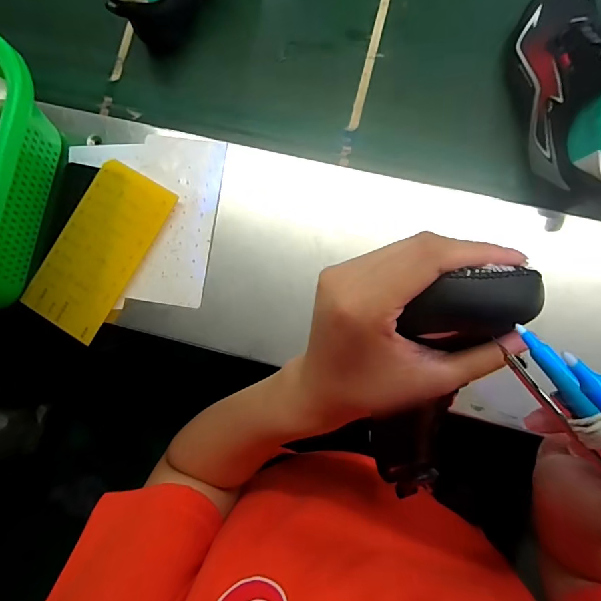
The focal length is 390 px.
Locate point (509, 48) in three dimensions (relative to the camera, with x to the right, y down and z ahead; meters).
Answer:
(0.237, -0.286, 0.444)

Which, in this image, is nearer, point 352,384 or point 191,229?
point 352,384

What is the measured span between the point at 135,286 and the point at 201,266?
77 mm

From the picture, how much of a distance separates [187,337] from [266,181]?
0.197 meters

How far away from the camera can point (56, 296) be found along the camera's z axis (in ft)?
1.434

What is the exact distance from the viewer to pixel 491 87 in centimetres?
45.1

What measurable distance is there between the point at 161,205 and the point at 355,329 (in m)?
0.348

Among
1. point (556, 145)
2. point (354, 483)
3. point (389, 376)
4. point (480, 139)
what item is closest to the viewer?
point (389, 376)

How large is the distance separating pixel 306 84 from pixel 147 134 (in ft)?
0.661

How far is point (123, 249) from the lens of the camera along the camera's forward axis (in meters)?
0.439

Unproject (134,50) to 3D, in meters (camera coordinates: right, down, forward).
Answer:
(-0.213, -0.321, 0.503)

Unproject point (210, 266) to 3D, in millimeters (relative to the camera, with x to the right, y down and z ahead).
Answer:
(-101, -39, 442)

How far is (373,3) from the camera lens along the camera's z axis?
0.480 meters

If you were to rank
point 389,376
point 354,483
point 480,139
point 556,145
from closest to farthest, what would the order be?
point 389,376, point 354,483, point 556,145, point 480,139

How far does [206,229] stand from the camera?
44.5 centimetres

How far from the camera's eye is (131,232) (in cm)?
44.1

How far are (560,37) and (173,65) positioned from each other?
1.457ft

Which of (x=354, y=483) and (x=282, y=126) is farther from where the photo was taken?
(x=282, y=126)

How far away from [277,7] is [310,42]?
62mm

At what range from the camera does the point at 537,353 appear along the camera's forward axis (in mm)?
149

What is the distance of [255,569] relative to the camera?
0.259 meters

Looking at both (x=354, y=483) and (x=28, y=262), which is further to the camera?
(x=28, y=262)

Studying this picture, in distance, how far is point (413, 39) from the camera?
1.543 ft
